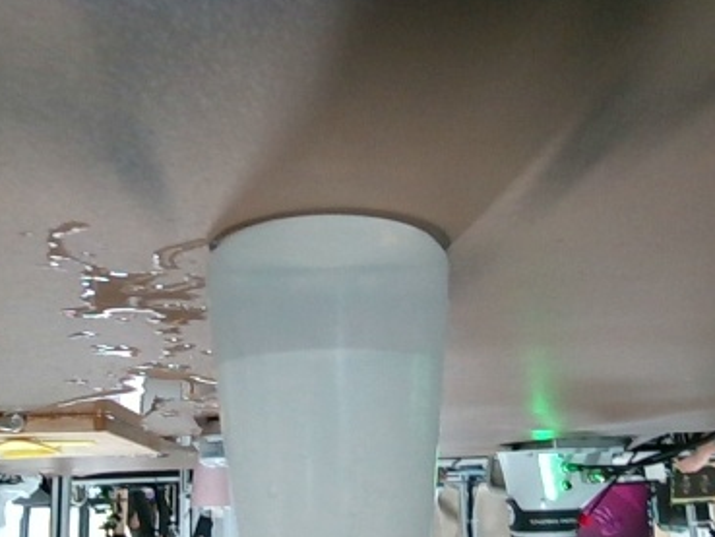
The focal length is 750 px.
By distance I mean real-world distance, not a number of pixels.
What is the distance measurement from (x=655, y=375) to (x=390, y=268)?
39.5cm

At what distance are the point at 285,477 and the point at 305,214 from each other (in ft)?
0.222

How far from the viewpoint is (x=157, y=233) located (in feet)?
0.673

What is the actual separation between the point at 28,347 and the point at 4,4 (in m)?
0.273

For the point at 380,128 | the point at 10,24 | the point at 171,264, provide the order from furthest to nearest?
the point at 171,264 → the point at 380,128 → the point at 10,24

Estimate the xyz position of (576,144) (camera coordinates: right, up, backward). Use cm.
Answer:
(4.7, 2.6, -16.1)

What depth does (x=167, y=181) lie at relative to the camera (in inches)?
6.76

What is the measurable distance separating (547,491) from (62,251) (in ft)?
3.931

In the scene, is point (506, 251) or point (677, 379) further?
point (677, 379)

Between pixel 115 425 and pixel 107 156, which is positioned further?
pixel 115 425

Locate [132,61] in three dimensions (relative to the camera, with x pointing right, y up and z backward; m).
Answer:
(-0.037, 0.034, -0.124)

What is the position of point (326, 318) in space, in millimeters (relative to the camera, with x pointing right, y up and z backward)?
(-8, -13, -191)

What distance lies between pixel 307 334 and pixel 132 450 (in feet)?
2.372

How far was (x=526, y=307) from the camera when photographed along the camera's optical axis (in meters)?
0.310

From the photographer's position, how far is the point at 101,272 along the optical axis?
23.6cm

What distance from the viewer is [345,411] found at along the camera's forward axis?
0.189 m

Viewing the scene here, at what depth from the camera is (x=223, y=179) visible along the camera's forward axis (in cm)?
17.2

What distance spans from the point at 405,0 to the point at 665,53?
0.157 feet

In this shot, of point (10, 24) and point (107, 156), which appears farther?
point (107, 156)

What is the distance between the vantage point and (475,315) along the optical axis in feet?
1.046

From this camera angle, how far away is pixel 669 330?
370 millimetres

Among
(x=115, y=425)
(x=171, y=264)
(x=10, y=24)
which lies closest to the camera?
(x=10, y=24)

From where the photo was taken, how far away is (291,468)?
0.187 m
